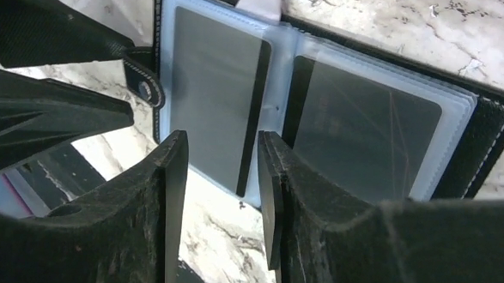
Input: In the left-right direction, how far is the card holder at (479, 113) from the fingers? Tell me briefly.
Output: 8.2cm right, more or less.
